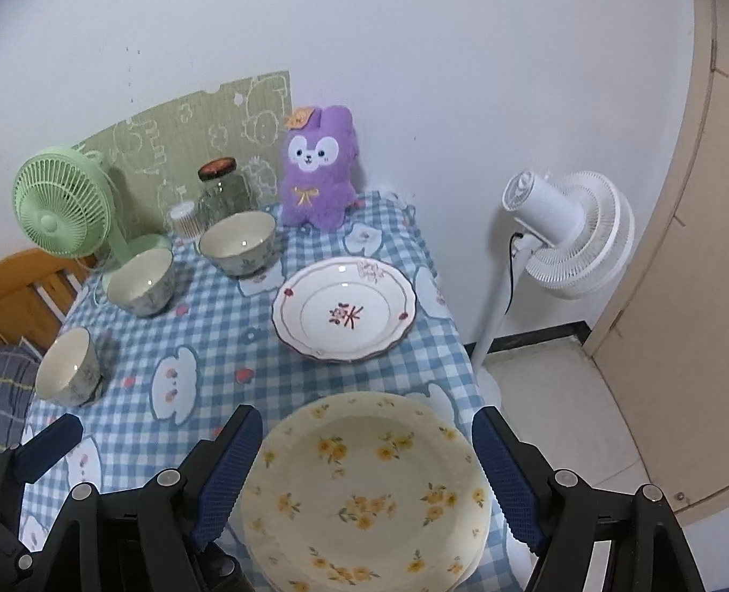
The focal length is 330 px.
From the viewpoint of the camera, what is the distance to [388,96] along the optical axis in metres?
0.54

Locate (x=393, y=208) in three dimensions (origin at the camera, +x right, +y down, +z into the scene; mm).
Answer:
(55, -169, 617)

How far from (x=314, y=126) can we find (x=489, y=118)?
1.185ft

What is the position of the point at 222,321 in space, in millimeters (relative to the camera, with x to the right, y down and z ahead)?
(-202, 33, 439)

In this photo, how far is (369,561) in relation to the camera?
0.678ft

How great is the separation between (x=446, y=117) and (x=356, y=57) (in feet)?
0.71

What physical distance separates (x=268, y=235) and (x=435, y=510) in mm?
402

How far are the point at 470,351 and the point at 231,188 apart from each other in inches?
38.38

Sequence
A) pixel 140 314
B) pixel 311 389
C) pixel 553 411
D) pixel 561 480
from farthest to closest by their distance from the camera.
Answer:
pixel 553 411
pixel 140 314
pixel 311 389
pixel 561 480

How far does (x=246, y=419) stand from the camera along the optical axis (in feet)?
0.33

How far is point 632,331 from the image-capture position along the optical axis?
0.92 metres

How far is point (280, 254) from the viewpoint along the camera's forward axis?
53.6 centimetres

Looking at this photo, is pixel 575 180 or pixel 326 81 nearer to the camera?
pixel 326 81

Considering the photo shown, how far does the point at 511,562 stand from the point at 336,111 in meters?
0.66

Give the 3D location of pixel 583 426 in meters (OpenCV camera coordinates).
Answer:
(0.824, 0.469, 0.968)

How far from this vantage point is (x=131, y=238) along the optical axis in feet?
2.06

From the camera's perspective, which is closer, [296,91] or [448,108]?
[296,91]

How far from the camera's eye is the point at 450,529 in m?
0.21

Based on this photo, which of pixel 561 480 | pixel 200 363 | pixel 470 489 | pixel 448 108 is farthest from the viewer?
pixel 448 108

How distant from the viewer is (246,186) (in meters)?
0.62

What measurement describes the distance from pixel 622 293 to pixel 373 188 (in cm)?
98.9

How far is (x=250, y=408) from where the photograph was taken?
10.5 cm
